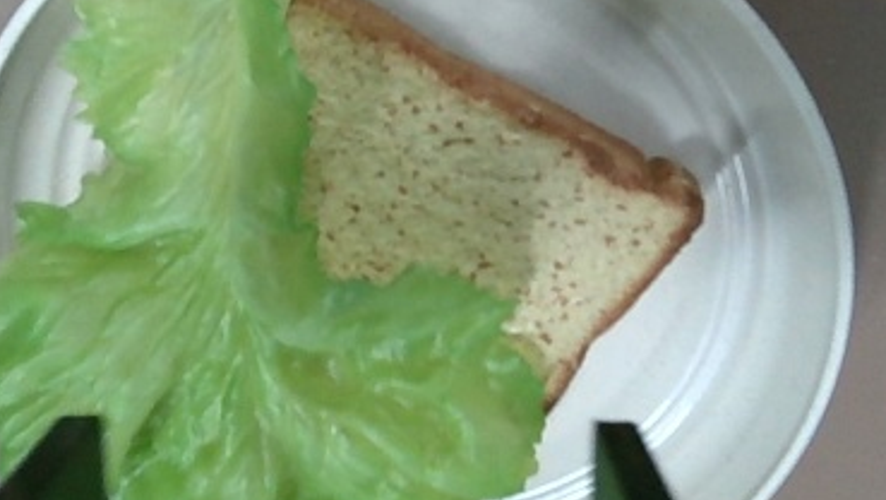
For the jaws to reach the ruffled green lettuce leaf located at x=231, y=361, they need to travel 2.9 centimeters left, 0.1 centimeters up and 3.8 centimeters forward.
